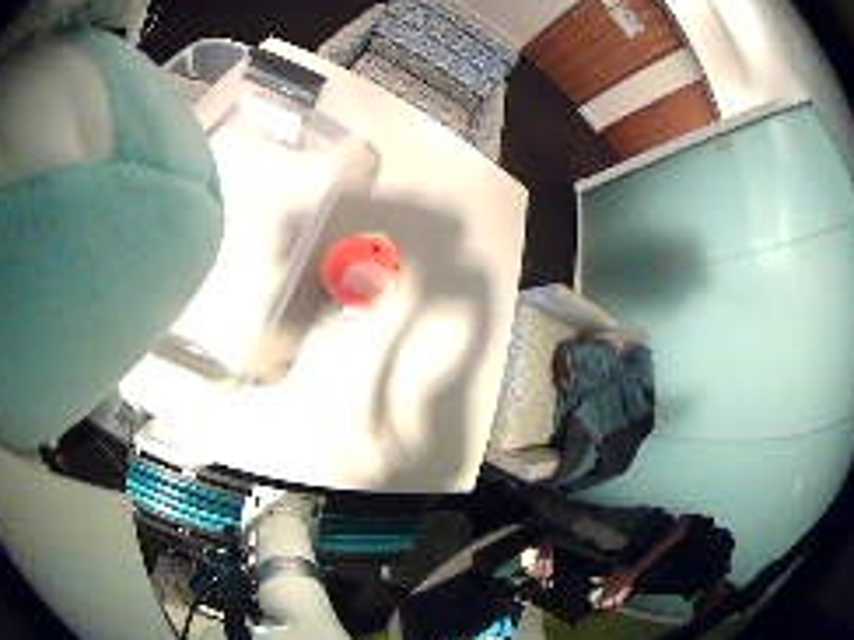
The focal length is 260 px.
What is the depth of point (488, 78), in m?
1.022
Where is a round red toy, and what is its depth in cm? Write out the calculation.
Location: (362, 264)
Edges: (331, 290), (390, 241)
Apparent size = √((390 − 331)² + (290 − 241)²) = 77 px
Actual size ≈ 11.3 cm
Distance from the camera = focal length × actual size ÷ apparent size = 260 × 11.3 ÷ 77 = 38.2 cm
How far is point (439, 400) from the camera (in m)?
0.482
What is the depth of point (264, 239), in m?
0.343
